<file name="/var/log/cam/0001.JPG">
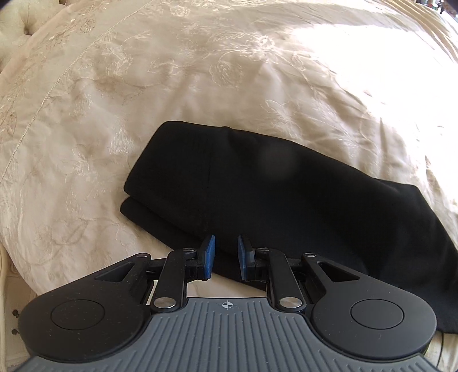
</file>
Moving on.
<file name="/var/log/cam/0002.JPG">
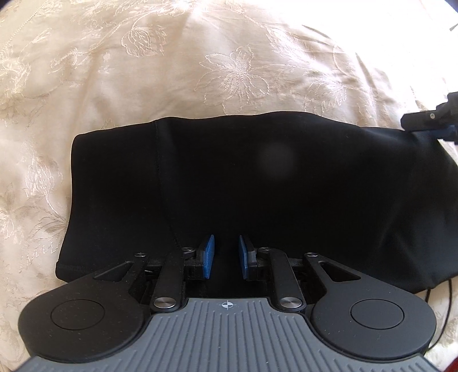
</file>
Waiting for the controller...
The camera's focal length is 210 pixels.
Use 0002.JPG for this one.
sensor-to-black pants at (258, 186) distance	14.0 cm
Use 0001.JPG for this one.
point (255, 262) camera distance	9.7 cm
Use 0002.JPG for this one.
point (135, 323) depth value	4.8 cm
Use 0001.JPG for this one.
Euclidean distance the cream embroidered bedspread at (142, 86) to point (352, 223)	34.8 cm
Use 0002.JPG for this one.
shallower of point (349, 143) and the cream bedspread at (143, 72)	point (349, 143)
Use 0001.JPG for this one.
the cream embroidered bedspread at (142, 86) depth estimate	28.8 cm
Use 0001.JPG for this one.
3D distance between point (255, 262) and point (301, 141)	19.3 cm
